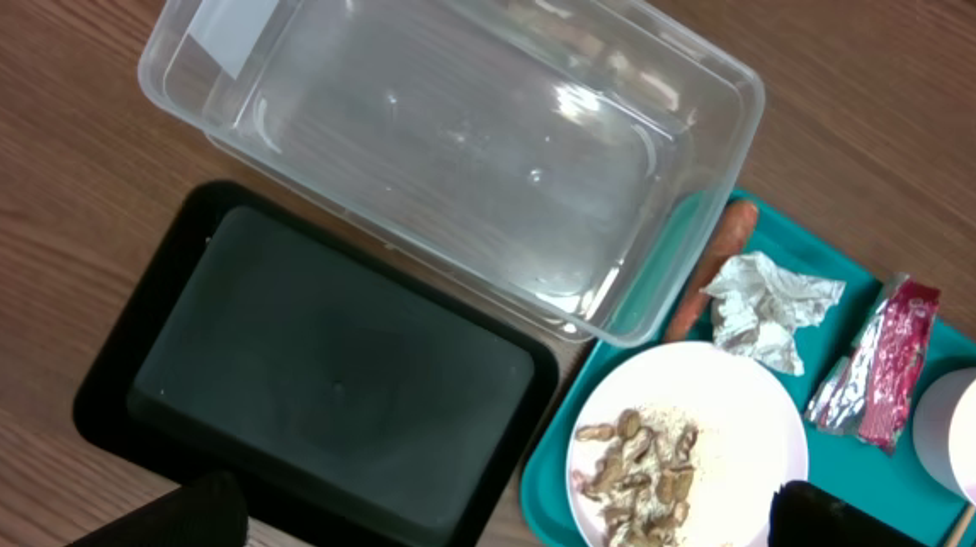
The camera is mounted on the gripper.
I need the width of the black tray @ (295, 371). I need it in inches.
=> roughly 7.7 in
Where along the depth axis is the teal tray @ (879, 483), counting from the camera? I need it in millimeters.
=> Roughly 445 mm from the viewpoint.
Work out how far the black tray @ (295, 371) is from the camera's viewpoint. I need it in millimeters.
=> 387 mm.
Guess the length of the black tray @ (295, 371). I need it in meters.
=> Probably 0.285 m.
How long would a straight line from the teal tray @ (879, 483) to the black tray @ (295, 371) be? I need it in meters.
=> They're about 0.466 m apart.
